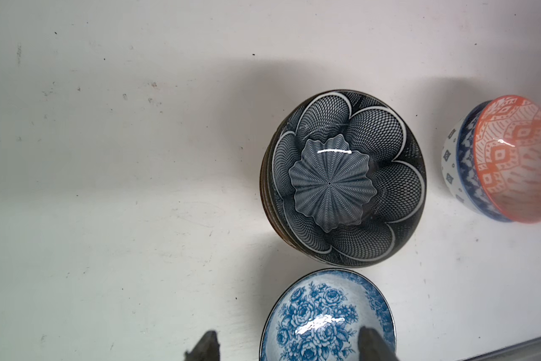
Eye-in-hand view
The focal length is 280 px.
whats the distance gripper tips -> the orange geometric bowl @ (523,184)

13.1in

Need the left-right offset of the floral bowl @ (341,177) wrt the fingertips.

Right 1.6in

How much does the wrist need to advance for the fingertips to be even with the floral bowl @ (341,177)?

5.9in

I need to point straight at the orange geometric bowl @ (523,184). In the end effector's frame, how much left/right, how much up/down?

Right 9.9in, down 2.1in

